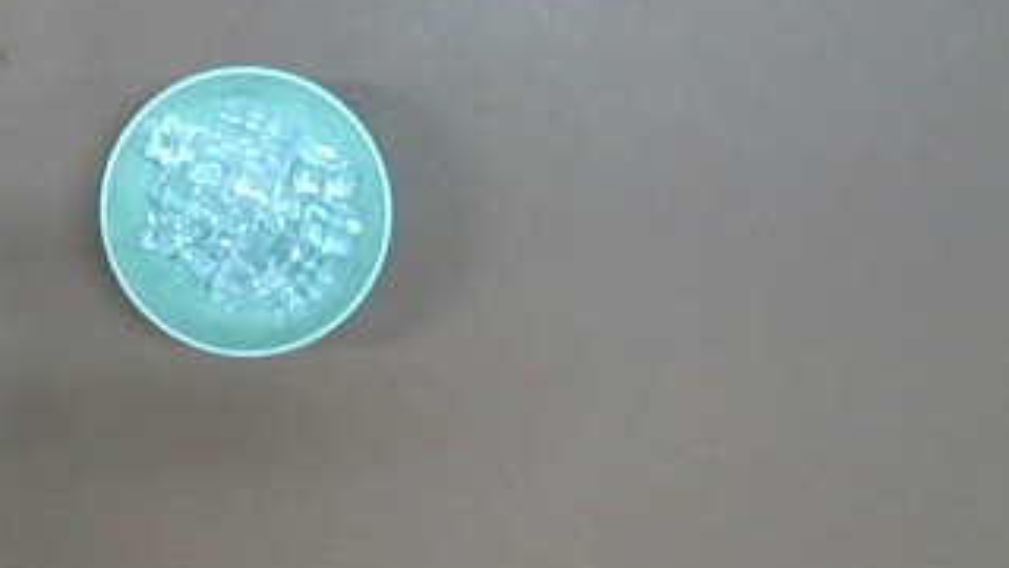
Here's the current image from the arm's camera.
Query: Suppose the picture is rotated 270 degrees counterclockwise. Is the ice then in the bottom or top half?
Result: top
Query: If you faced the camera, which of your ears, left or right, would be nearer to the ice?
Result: right
